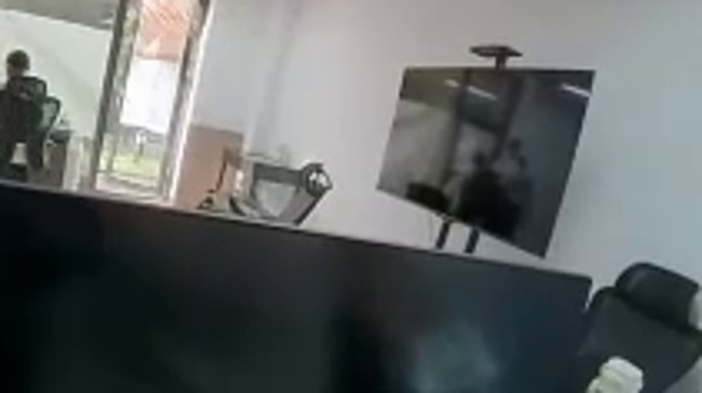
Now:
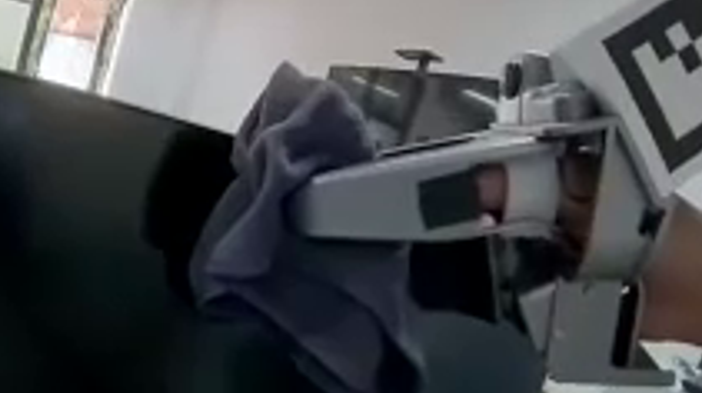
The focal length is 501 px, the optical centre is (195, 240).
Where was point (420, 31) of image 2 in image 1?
[498, 25]
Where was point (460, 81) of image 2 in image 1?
[553, 76]
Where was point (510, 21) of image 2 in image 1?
[593, 7]
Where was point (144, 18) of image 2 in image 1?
[223, 35]
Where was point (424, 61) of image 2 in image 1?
[502, 57]
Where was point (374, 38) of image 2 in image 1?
[452, 36]
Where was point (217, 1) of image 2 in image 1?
[296, 13]
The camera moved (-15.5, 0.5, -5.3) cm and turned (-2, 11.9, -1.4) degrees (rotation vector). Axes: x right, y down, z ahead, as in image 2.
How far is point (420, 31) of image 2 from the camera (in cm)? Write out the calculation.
Match in image 1: (498, 25)
Lens distortion: too large to triangulate
Depth ≈ 270.6 cm
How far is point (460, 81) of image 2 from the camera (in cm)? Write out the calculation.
Match in image 1: (553, 76)
Lens distortion: too large to triangulate
Depth ≈ 199.6 cm
